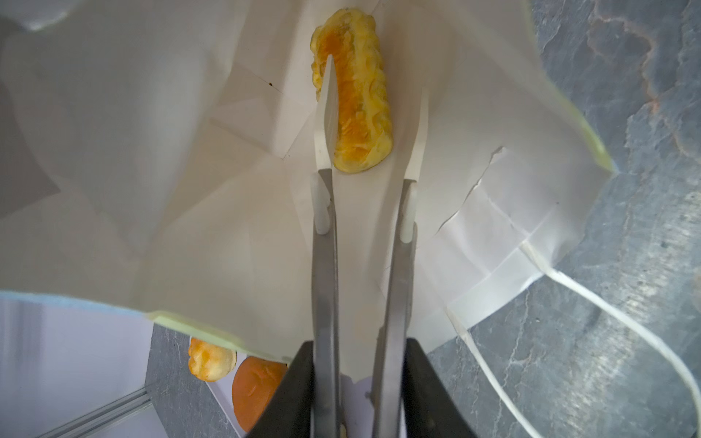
First claim: the long ridged yellow loaf @ column 347, row 38 is closer to the camera than the brown round bun @ column 259, row 373. Second claim: the brown round bun @ column 259, row 373 is closer to the camera than the long ridged yellow loaf @ column 347, row 38. Which should be rejected, the first claim or the second claim?
A: the second claim B: the first claim
A
Were both items moved onto the same ray from the camera without changing their distances, which would be the occluded one, the long ridged yellow loaf @ column 347, row 38 or the brown round bun @ column 259, row 373?
A: the brown round bun B: the long ridged yellow loaf
A
